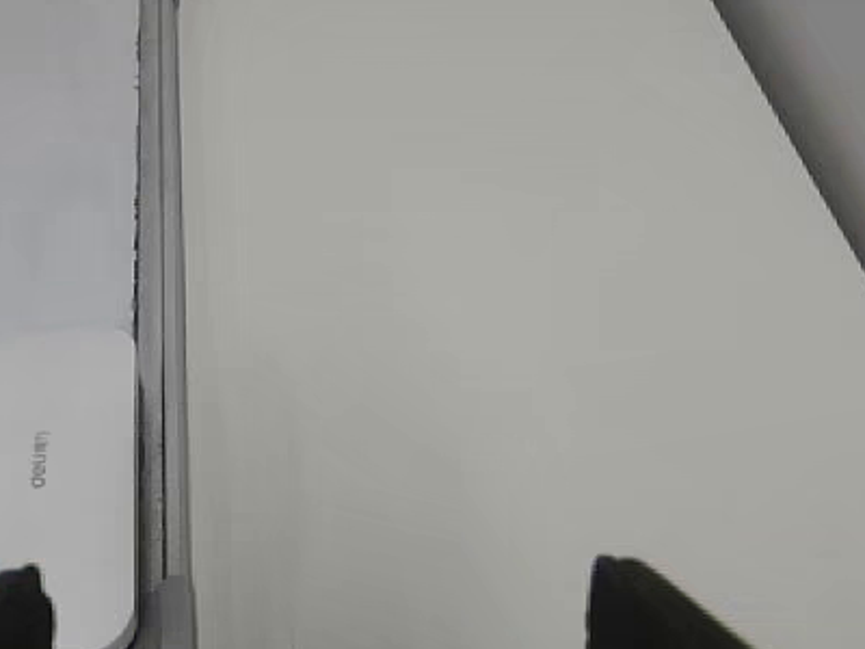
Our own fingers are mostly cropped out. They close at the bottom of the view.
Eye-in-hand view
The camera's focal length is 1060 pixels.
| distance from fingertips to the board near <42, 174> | 0.40 m |
